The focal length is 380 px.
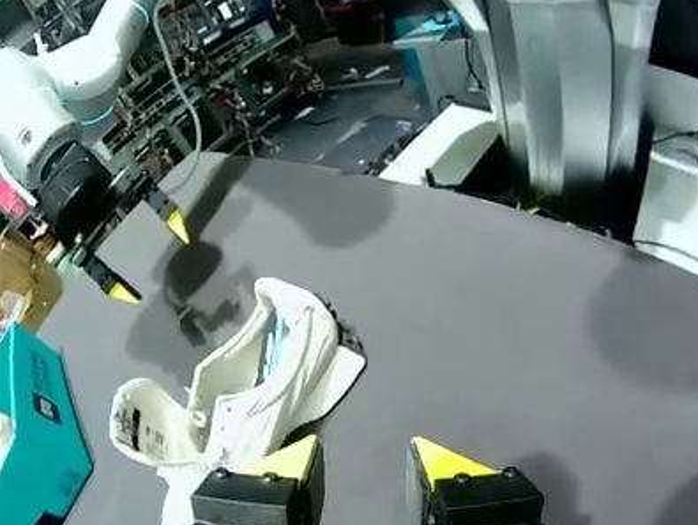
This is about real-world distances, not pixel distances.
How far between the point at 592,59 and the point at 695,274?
40.1cm

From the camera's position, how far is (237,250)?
1.883 ft

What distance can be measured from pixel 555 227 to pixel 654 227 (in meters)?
0.395

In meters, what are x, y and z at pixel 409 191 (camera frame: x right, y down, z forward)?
(0.082, -0.099, 0.511)

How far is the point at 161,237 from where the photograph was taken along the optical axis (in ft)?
2.378

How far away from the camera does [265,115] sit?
271.3cm

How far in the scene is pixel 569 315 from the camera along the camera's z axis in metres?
0.308

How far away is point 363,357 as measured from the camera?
1.203 ft

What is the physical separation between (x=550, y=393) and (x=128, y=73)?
2572 millimetres

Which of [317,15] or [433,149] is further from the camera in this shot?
[317,15]

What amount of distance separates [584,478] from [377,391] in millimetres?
204

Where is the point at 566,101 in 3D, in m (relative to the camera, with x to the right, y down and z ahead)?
(0.363, -0.291, 0.525)

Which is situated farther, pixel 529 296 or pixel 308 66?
pixel 308 66

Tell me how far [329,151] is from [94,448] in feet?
6.792

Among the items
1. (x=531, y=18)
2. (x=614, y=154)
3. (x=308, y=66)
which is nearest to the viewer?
(x=531, y=18)

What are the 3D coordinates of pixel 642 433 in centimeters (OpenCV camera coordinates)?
(23.8, 13.4, 21.1)

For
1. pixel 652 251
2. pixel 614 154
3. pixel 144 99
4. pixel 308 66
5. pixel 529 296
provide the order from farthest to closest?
1. pixel 308 66
2. pixel 144 99
3. pixel 614 154
4. pixel 652 251
5. pixel 529 296

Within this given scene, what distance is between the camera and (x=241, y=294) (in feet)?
1.646

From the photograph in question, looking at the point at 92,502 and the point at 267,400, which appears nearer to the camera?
the point at 267,400

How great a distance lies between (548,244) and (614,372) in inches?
6.34

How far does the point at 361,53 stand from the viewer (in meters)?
3.411

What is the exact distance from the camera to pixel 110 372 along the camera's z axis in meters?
0.515

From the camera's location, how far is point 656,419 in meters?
0.211
